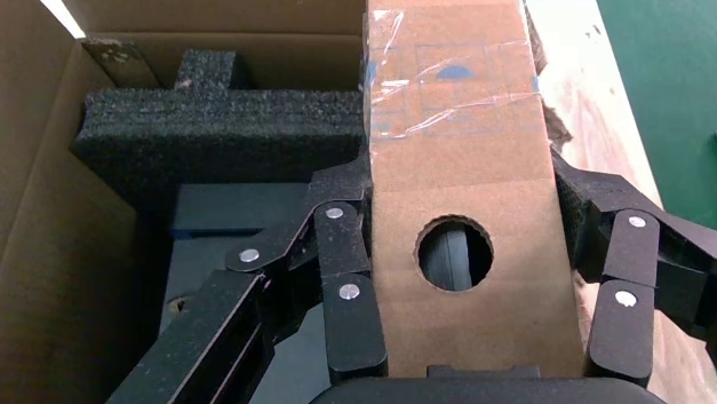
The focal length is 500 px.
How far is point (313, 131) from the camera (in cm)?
36.6
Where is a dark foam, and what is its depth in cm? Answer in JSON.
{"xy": [223, 133], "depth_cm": 35.7}
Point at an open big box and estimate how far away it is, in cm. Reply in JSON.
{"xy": [7, 185], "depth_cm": 29.5}
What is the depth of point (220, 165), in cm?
39.0
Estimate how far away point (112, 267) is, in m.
0.402
